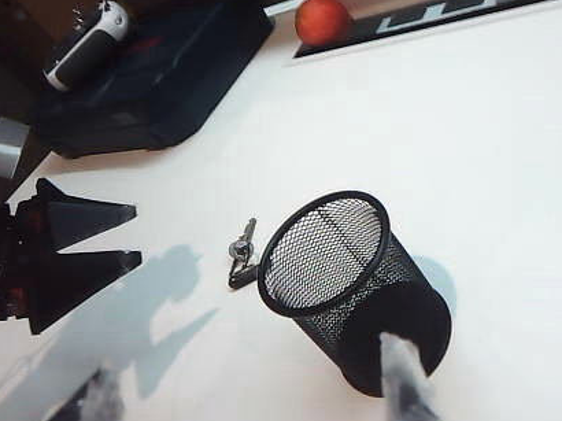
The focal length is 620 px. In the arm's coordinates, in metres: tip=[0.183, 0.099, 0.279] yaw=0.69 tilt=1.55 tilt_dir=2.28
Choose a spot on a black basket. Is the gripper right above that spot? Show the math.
Black basket: pixel (337, 274)
Where the gripper would land: below the picture
Error right in the picture ≈ -0.096 m
Error up in the picture ≈ 0.240 m
Picture right, in the arm's axes = (cos(yaw), sin(yaw)) = (cos(0.69), sin(0.69)) = (0.771, 0.637)
Picture up, in the arm's axes = (-sin(yaw), cos(yaw)) = (-0.637, 0.771)
Move = error right × picture right + error up × picture up = -0.096 × (0.771, 0.637) + 0.240 × (-0.637, 0.771) = (-0.227, 0.124) m
New position = tip + move = (0.183, 0.099) + (-0.227, 0.124) = (-0.044, 0.223) m
Length of the move = √((-0.227)² + 0.124²) = 0.259 m
Lined up (within 0.02 m)? 0.259 ≥ 0.02, so no
